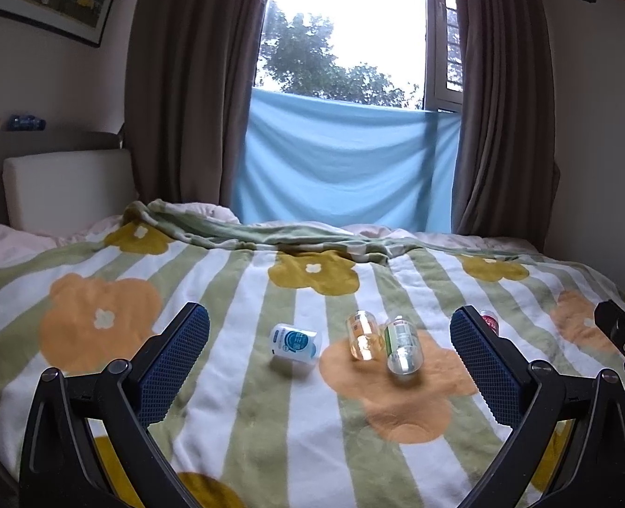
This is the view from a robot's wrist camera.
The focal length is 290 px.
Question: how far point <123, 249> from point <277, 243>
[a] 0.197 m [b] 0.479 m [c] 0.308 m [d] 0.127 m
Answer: b

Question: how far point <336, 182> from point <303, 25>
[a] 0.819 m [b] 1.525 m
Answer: a

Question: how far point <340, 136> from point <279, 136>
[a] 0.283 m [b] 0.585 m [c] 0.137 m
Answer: a

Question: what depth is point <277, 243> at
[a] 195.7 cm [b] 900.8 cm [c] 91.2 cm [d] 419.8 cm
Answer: c

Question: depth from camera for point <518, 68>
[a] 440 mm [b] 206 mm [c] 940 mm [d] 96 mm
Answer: c

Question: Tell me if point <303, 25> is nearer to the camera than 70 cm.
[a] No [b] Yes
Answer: a

